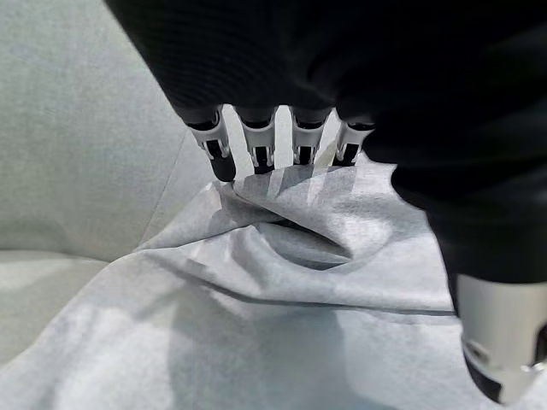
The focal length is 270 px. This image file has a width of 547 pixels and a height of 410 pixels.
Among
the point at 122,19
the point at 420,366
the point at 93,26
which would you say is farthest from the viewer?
the point at 93,26

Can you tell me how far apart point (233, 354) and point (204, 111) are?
0.128 m

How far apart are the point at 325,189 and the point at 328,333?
8.6cm

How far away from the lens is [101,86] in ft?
0.825

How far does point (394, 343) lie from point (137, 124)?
29.4 cm

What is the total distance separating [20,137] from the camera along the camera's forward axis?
0.252 meters

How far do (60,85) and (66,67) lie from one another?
0.058 ft

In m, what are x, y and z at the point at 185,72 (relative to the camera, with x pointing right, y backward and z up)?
(-0.024, -0.070, 0.039)

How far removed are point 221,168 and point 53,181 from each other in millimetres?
233

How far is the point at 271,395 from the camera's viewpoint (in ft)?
0.441

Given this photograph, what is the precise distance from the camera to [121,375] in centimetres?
14.8

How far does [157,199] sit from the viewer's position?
30.9 centimetres

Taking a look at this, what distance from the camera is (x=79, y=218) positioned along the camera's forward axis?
0.298 meters

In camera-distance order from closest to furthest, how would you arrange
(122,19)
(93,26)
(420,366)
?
(122,19) < (420,366) < (93,26)

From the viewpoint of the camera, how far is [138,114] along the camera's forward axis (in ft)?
0.889

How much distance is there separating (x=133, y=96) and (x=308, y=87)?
0.262 meters

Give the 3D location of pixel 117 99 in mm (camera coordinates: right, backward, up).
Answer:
(-157, -260, 117)

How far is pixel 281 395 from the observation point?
0.134 meters

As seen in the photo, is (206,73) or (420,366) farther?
(420,366)

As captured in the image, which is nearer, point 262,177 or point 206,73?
point 206,73

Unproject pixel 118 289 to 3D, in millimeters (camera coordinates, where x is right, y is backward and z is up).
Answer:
(-113, -189, -48)

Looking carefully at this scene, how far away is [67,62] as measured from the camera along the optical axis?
0.237 m

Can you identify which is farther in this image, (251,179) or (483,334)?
(251,179)
